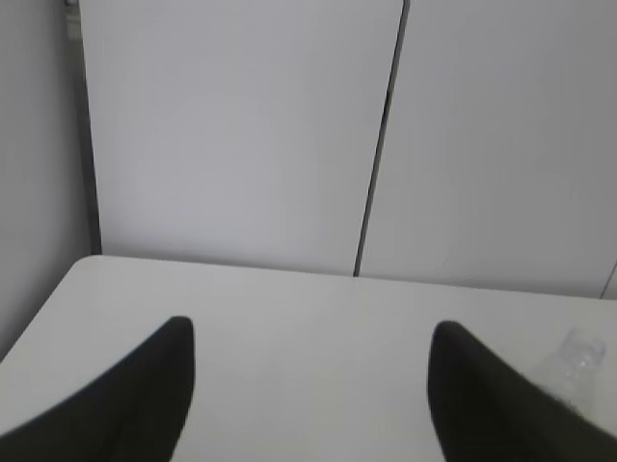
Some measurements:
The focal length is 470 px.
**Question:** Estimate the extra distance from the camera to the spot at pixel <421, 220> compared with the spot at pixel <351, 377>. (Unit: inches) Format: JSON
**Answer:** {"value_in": 5.6}

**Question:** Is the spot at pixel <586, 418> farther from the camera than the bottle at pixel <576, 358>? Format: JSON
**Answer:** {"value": false}

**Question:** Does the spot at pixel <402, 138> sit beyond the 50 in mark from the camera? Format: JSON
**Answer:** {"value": false}

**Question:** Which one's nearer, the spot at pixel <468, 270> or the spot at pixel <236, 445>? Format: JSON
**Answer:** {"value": "spot at pixel <236, 445>"}

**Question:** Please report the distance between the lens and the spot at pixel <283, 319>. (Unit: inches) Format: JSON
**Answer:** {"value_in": 24.3}

